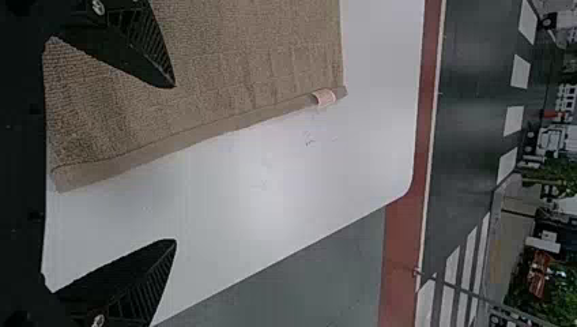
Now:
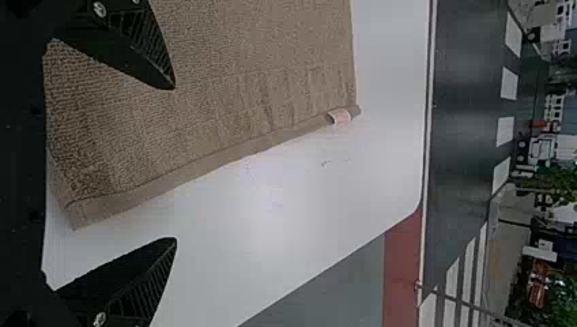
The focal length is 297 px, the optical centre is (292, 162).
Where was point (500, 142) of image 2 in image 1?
[507, 131]
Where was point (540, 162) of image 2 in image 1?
[549, 153]
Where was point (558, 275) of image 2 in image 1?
[560, 266]
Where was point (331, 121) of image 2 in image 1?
[315, 102]
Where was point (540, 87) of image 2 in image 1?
[554, 76]
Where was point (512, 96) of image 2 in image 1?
[523, 85]
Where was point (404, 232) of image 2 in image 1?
[405, 220]
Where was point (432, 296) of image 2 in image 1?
[430, 282]
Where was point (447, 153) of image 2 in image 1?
[451, 141]
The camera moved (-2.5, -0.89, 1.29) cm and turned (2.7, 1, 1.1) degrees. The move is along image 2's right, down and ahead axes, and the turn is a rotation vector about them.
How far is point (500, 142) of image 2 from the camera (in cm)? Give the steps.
In image 1: (507, 131)
Lens distortion: small
Corrected for the turn = (507, 131) rotated by (-2.7, -1, -1.1) degrees = (498, 141)
Disparity in x = 498 - 500 = -2 px, too small to triangulate
Depth by eye ≈ 574.9 cm
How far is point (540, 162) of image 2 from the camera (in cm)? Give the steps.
In image 1: (549, 153)
Lens distortion: small
Corrected for the turn = (549, 153) rotated by (-2.7, -1, -1.1) degrees = (540, 162)
Disparity in x = 540 - 540 = 0 px, too small to triangulate
Depth by eye ≈ 745.0 cm
